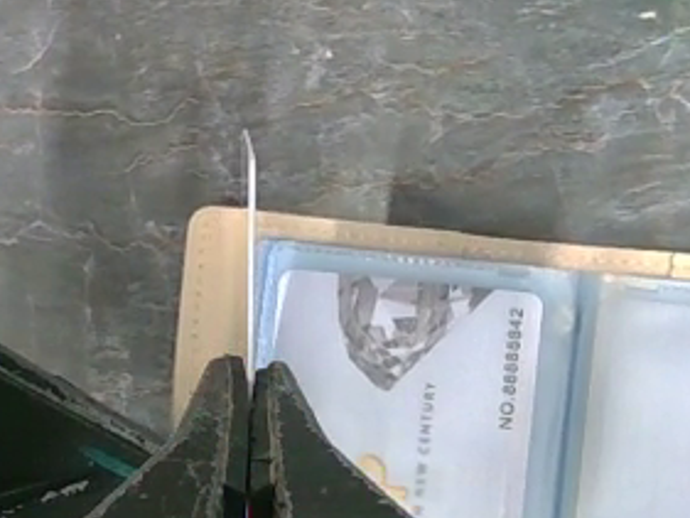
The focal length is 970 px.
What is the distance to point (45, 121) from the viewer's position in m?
0.25

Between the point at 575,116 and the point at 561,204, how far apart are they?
0.063 ft

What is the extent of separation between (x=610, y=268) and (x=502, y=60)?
51 mm

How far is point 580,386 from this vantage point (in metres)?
0.20

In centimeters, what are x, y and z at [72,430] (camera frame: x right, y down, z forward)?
(-5.0, 3.2, 17.3)

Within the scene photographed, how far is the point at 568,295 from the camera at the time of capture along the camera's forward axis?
203mm

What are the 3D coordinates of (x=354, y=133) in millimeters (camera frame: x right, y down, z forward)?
(2, -29, 224)

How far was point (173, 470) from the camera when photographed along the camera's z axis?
0.330 feet

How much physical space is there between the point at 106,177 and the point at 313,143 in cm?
5.6

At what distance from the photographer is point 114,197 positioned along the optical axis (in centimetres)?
24.3

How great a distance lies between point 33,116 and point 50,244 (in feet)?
0.12

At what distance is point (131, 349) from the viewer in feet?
0.79

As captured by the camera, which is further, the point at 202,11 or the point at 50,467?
the point at 202,11

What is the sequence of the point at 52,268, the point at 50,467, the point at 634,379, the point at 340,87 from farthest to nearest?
1. the point at 52,268
2. the point at 340,87
3. the point at 634,379
4. the point at 50,467

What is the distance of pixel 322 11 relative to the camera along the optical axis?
0.23m

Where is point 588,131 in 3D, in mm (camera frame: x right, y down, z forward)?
(51, -27, 209)

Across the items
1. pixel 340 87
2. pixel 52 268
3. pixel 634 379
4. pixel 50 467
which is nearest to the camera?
pixel 50 467

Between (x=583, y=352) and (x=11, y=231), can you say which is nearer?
(x=583, y=352)

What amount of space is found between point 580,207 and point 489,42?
0.137ft

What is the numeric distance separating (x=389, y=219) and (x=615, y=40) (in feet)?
0.20

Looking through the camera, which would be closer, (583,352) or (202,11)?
(583,352)

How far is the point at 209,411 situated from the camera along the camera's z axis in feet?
0.40

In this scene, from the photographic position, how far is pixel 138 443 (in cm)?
18.3
